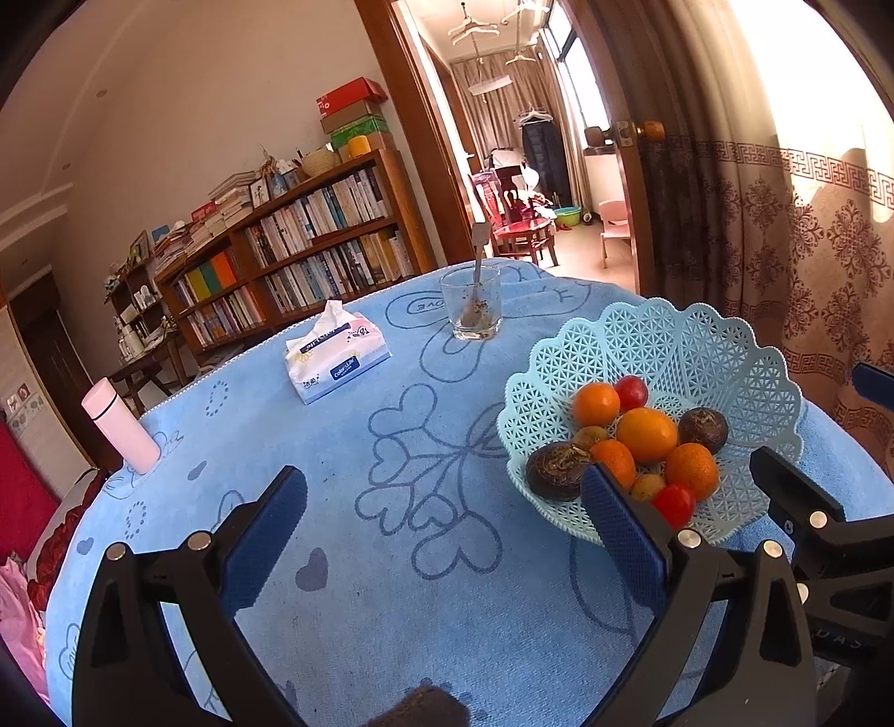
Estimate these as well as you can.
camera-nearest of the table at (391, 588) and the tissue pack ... the table
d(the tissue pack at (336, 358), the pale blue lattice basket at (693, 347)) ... 37.5 centimetres
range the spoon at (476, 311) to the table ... 29.7 centimetres
